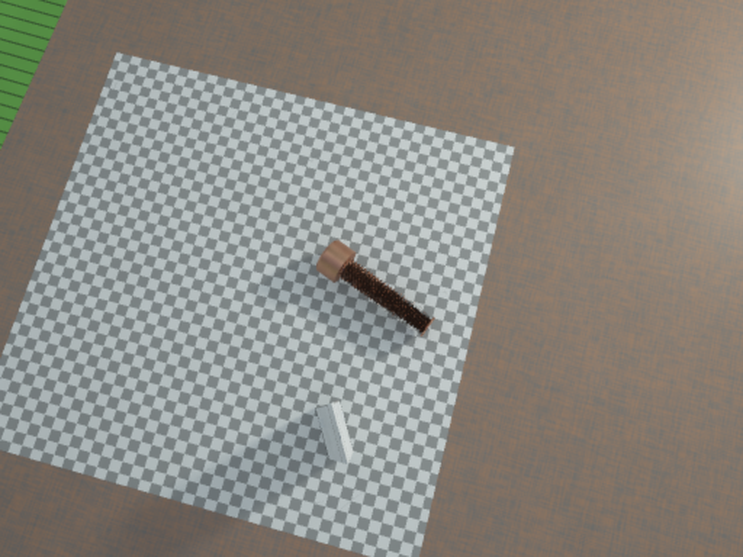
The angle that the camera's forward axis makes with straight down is 11 deg.
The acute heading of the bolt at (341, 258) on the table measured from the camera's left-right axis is 36 deg.
